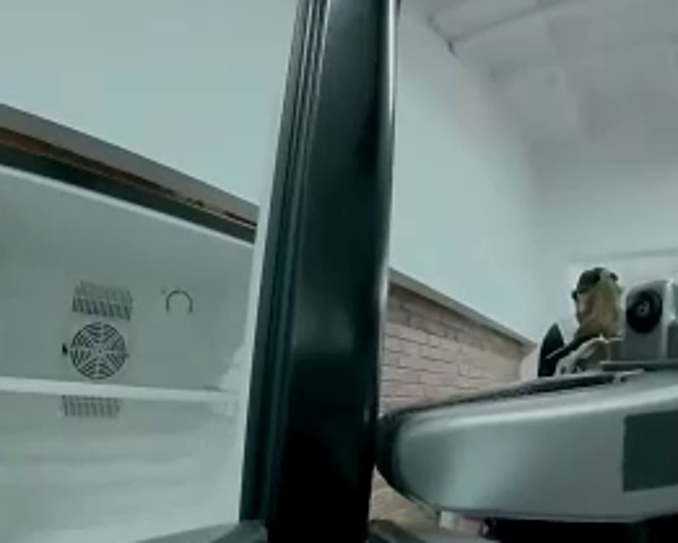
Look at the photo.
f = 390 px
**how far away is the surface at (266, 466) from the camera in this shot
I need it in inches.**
3.9 in

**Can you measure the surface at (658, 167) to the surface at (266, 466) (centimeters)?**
336.1 cm

